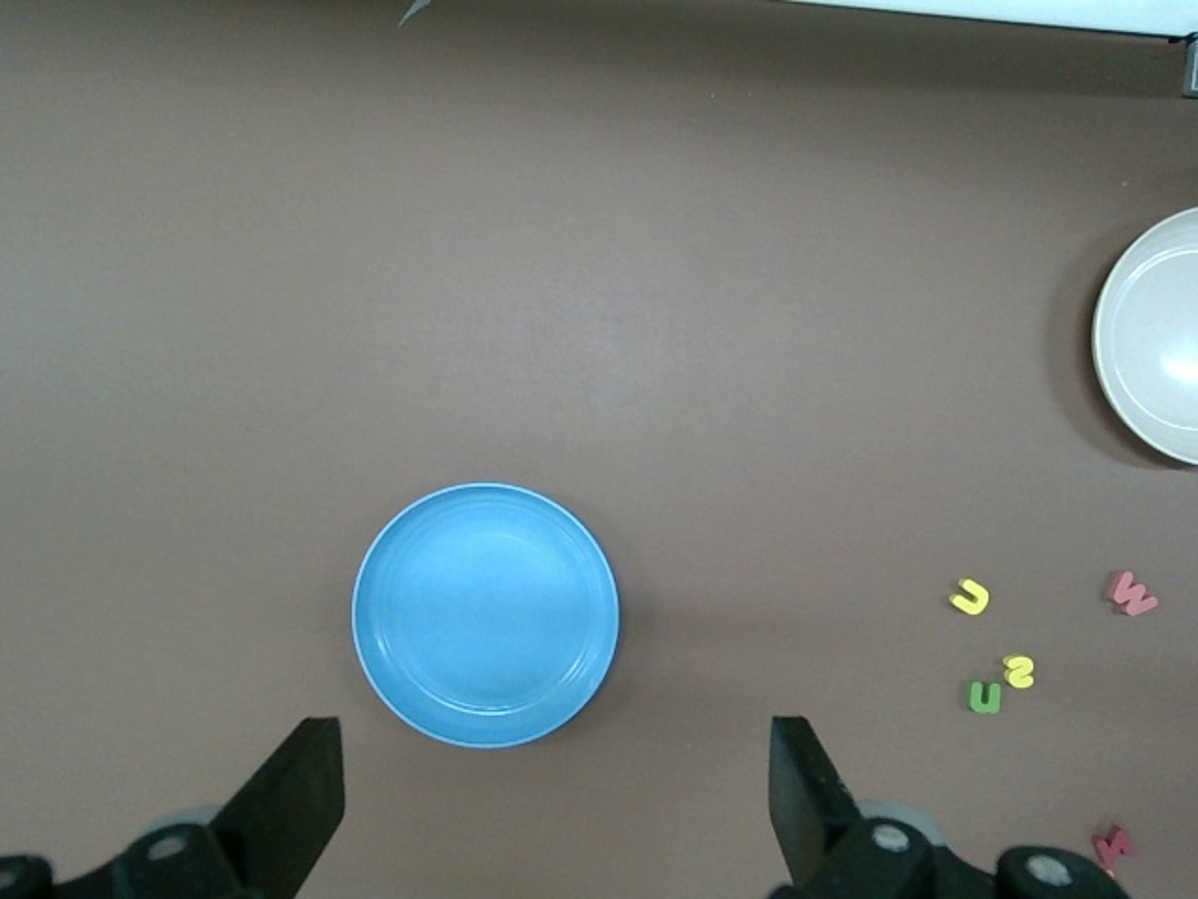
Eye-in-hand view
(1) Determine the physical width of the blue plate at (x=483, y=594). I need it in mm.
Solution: Approximately 199 mm.
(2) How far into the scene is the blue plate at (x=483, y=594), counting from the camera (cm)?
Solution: That's 55.6 cm.
